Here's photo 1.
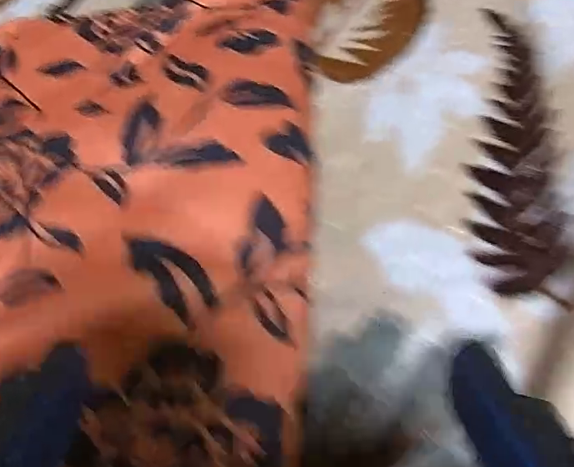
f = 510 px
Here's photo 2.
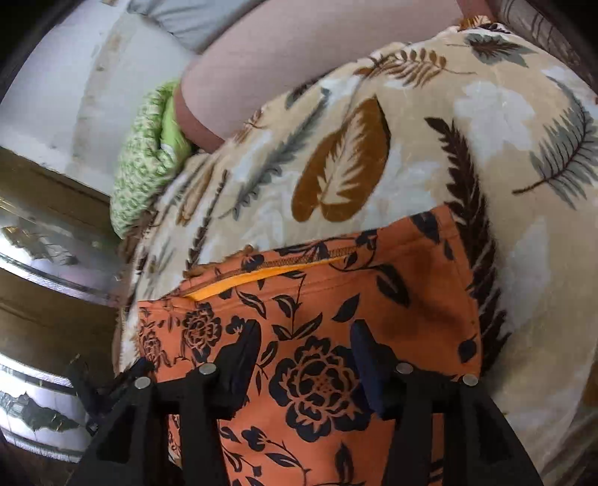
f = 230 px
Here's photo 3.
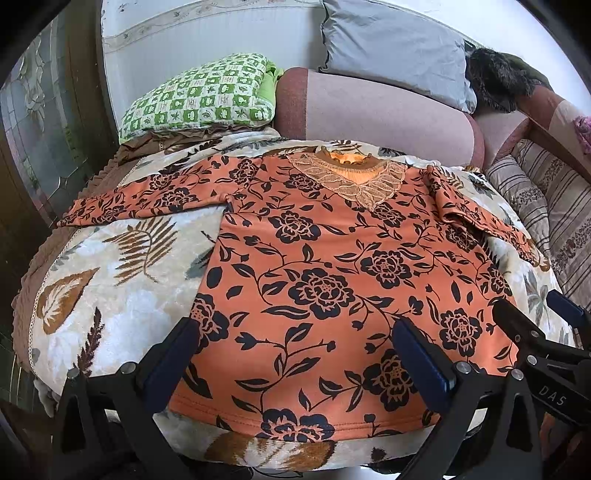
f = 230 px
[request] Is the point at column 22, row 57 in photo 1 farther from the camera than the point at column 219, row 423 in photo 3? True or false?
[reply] True
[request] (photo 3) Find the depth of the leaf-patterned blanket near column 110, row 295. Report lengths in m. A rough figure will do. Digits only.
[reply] 0.23
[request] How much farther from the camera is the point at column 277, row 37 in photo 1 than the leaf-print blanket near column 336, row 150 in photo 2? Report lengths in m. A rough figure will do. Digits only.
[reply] 0.07
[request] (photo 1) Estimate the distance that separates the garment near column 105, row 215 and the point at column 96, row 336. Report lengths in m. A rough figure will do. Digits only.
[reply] 0.06
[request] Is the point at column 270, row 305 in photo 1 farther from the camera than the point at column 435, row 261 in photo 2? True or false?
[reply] True
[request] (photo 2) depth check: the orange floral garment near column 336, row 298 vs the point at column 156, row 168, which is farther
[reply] point at column 156, row 168
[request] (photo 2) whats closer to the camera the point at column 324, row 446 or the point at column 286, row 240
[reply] point at column 324, row 446
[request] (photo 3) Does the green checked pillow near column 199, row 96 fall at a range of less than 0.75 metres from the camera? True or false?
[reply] True
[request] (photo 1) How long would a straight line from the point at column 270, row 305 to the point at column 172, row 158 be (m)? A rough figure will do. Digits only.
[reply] 0.09
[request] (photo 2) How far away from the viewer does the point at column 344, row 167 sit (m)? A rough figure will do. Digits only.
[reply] 0.22
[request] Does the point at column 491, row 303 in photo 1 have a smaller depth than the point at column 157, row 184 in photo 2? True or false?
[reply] True
